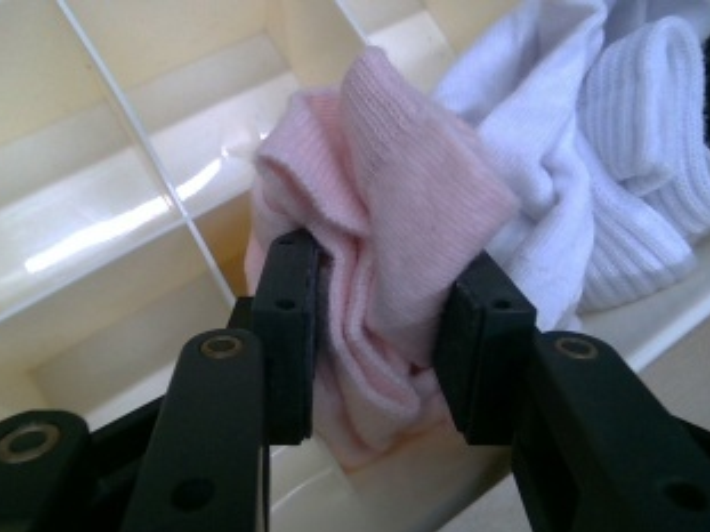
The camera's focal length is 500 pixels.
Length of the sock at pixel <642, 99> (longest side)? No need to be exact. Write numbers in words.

forty millimetres

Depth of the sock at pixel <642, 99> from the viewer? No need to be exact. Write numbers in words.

ninety-three millimetres

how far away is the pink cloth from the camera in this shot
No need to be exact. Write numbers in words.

ninety-four millimetres

